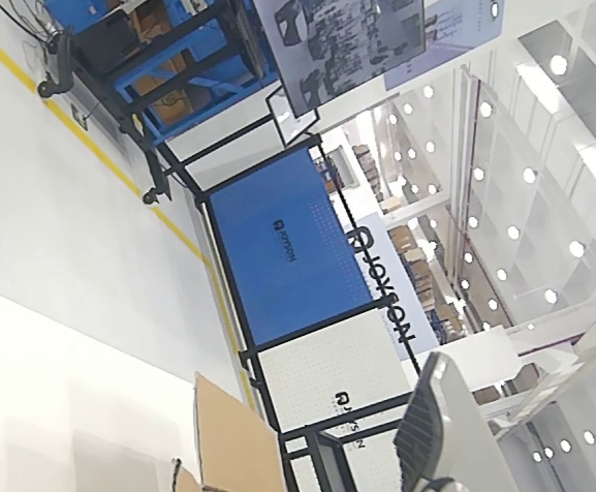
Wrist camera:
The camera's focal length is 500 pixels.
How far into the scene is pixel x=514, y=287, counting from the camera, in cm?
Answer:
646.5
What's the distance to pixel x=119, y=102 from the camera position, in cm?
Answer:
289.2
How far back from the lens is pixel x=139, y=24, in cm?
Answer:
292.2
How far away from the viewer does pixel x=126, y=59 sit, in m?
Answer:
2.733
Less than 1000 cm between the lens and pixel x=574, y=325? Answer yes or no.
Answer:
Yes
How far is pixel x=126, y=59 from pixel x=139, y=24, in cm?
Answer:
31.5
